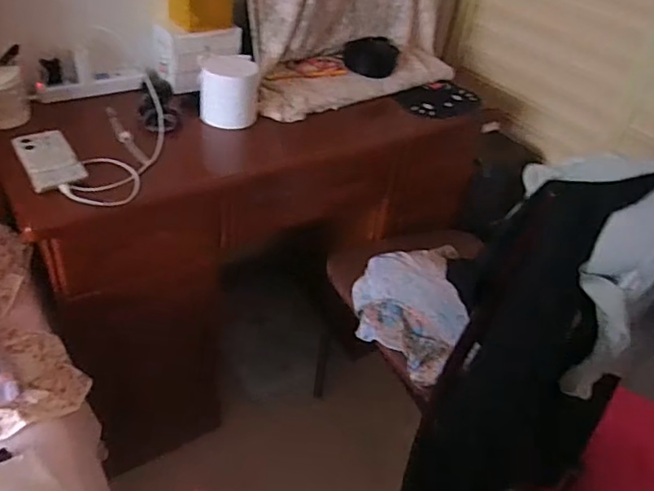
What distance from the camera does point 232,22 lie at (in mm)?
1149

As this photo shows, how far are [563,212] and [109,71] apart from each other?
36.87 inches

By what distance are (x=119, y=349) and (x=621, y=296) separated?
0.93 metres

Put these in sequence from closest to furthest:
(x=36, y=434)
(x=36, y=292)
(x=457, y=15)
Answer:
1. (x=36, y=434)
2. (x=36, y=292)
3. (x=457, y=15)

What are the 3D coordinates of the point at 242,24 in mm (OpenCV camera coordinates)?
(-179, -468, 1155)

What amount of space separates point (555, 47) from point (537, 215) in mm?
1043

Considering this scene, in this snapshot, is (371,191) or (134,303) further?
(371,191)

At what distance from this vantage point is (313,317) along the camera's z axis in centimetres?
147.0

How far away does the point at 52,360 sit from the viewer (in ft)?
2.67

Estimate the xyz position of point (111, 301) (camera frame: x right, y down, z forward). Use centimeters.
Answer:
(-43.2, 11.1, 110.5)

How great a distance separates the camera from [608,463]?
1.22 m

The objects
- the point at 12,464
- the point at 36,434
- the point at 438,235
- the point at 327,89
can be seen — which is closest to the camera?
the point at 12,464

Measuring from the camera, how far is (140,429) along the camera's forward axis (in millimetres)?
1198

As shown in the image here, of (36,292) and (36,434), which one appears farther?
(36,292)

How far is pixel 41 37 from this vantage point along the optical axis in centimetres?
100.7

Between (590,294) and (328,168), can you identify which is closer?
(590,294)

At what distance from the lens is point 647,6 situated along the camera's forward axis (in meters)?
1.30

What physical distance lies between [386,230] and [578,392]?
0.64 meters

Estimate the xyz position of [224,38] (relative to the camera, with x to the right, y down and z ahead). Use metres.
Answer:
(-0.216, -0.432, 1.138)

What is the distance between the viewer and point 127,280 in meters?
1.11

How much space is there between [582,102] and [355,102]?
2.229ft

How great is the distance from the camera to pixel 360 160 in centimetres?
126.6

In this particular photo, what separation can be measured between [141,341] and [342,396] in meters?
0.57
